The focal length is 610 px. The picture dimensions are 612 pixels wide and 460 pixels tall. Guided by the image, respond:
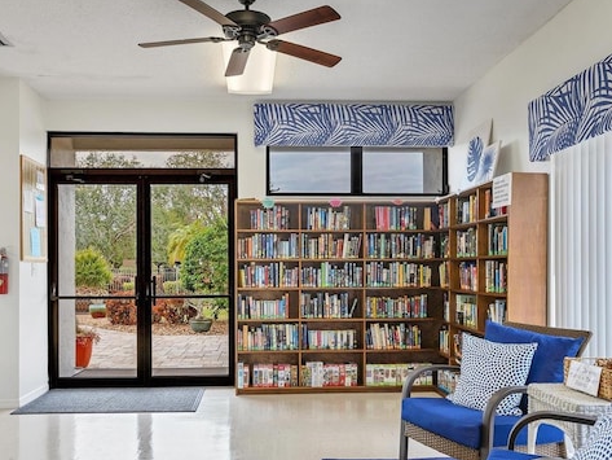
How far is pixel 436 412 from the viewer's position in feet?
11.1

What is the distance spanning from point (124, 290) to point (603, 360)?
14.9 feet

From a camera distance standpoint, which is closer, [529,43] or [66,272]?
[529,43]

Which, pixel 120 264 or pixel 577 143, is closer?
pixel 577 143

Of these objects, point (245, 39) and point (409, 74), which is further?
point (409, 74)

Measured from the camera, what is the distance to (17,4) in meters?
3.80

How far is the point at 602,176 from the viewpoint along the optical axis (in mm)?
3652

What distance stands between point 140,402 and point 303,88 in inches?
129

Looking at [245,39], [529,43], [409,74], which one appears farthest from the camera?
[409,74]

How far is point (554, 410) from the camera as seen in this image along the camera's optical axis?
2.79 m

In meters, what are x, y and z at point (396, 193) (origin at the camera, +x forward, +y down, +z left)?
(6.39, -0.37, -0.94)

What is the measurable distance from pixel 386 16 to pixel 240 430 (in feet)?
10.3

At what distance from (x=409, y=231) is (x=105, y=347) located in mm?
3311

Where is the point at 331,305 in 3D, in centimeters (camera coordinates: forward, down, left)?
(604, 74, -25)

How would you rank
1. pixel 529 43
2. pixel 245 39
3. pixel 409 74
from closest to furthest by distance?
1. pixel 245 39
2. pixel 529 43
3. pixel 409 74

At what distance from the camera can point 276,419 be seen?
493cm

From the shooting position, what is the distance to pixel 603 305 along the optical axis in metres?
3.67

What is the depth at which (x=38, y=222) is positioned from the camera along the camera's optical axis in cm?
571

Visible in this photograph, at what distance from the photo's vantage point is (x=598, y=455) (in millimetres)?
2096

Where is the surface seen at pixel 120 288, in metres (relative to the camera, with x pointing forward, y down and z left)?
(6.17, 0.60, 1.90)

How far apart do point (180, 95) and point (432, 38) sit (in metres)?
2.57

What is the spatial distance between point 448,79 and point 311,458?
3526mm

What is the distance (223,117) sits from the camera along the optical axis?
6.21 metres
